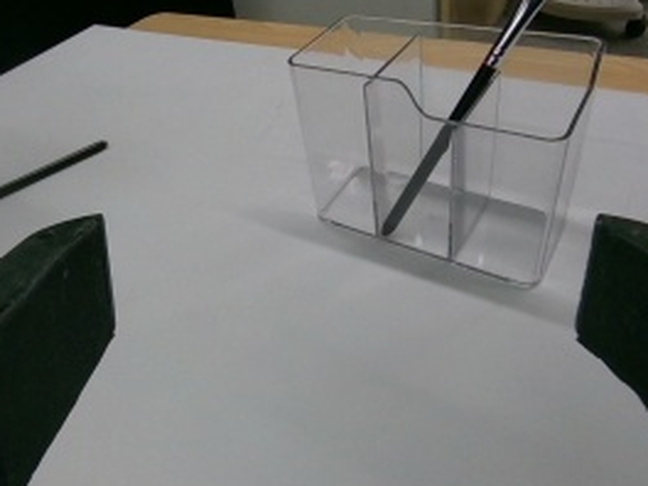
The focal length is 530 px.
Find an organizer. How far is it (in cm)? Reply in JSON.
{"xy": [381, 74], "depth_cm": 24.2}
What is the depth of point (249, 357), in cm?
25.0
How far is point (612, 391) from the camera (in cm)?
20.9
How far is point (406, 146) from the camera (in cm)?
24.1
